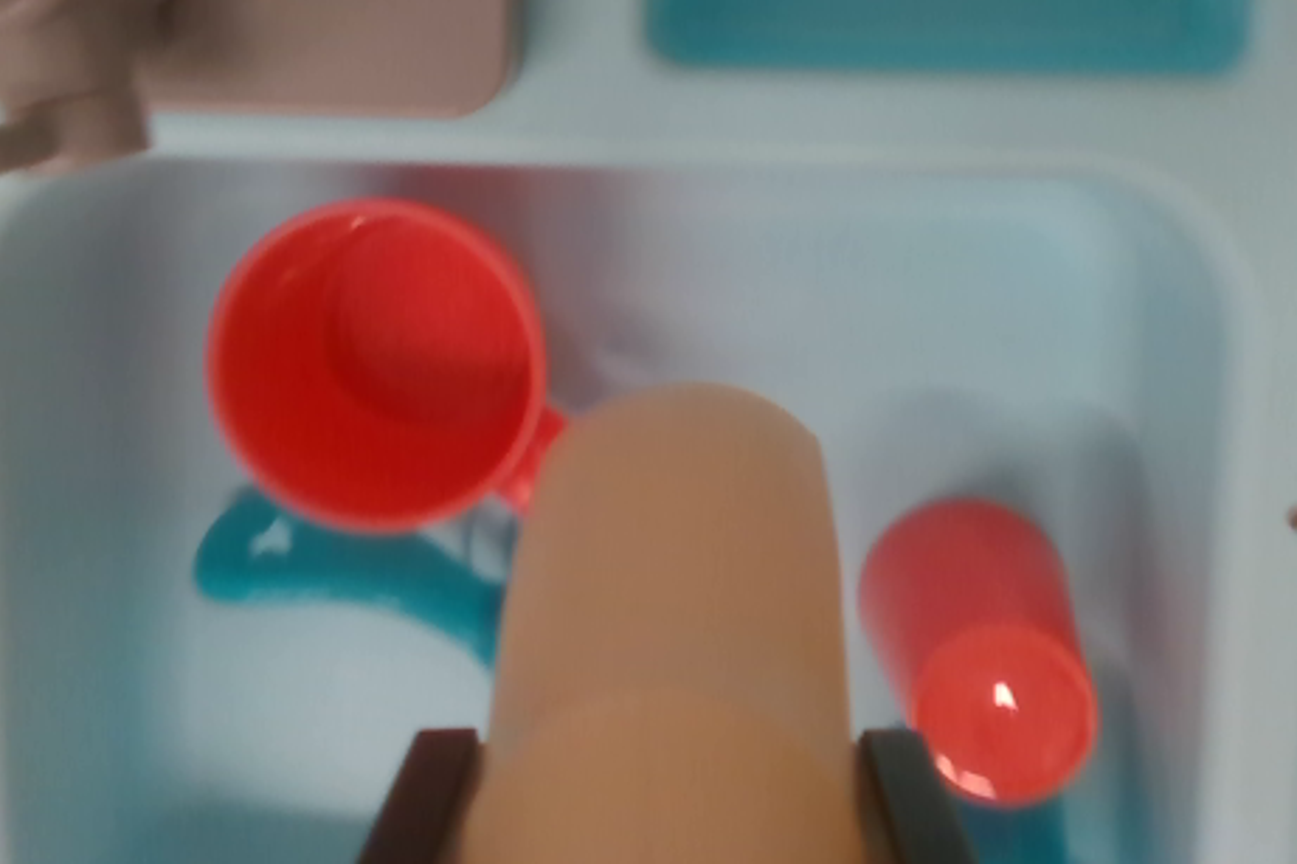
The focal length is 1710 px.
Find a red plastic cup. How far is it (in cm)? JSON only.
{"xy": [960, 595], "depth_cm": 30.0}
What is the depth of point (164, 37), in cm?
25.1
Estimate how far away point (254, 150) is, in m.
0.269
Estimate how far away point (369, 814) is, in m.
0.354
